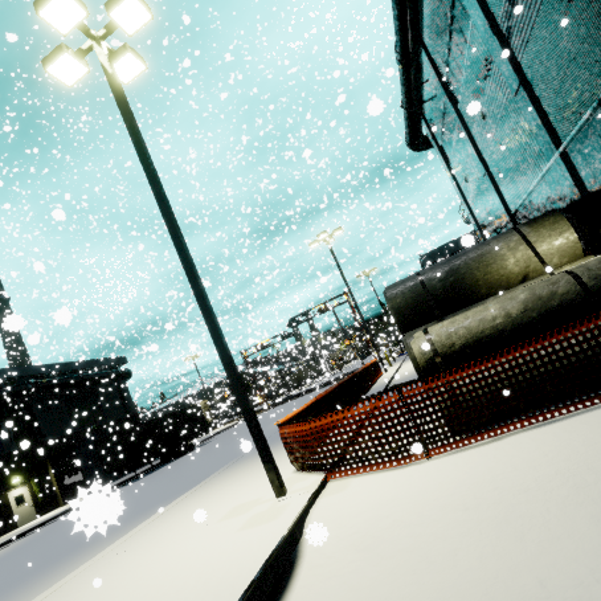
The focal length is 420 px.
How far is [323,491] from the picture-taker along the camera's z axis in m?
7.05

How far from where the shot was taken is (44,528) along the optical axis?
68.9ft

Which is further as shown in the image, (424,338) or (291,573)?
(424,338)

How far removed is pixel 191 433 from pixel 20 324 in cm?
3508

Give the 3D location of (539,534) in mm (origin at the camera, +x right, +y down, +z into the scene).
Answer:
(2202, 2182, 3898)

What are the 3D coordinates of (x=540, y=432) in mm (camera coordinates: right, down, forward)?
(3240, 1820, 5836)

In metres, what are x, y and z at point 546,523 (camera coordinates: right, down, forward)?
(2.30, 2.12, 3.97)

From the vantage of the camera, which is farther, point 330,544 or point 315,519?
point 315,519

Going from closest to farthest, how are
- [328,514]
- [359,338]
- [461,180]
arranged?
[328,514] < [461,180] < [359,338]

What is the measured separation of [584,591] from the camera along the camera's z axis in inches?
122

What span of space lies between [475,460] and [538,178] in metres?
13.1

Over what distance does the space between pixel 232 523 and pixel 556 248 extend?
11.8m

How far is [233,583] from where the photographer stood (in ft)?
14.4

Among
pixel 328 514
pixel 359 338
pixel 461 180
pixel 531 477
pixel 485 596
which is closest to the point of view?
pixel 485 596

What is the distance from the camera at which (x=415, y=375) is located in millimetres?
20102

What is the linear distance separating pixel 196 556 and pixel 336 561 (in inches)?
87.0

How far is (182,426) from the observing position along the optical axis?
34.1 meters

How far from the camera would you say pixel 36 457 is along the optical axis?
93.9ft

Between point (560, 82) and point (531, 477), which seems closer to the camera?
point (531, 477)

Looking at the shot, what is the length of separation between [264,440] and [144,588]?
9.54 ft

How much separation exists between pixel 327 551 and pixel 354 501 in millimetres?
968

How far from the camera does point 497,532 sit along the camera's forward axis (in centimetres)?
413

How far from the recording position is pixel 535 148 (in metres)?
15.5
